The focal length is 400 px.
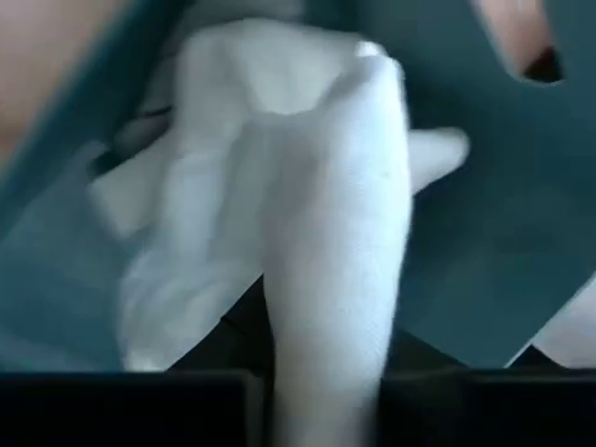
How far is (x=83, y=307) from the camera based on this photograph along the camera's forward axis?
0.219m

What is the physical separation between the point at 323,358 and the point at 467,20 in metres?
0.148

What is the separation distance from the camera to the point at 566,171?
17.8 cm

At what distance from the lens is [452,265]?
20.5 centimetres

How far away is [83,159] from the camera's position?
0.184 m

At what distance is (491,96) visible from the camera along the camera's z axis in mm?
181

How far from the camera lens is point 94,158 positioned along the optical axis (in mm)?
185

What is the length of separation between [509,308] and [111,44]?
203 mm

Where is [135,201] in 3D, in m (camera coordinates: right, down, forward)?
(-0.078, -0.010, 0.188)

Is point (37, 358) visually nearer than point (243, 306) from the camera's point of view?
No

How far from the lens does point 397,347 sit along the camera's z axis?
0.065 meters

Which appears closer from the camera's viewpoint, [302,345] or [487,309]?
[302,345]

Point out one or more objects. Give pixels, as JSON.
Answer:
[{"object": "white cloth", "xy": [288, 212]}]

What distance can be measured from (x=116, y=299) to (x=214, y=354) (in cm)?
18.8

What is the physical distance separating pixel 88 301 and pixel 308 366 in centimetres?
19.7

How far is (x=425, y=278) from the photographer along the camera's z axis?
0.210 meters

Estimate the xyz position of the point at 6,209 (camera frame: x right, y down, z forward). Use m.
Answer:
(-0.137, -0.007, 0.177)

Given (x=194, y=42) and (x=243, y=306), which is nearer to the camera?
(x=243, y=306)
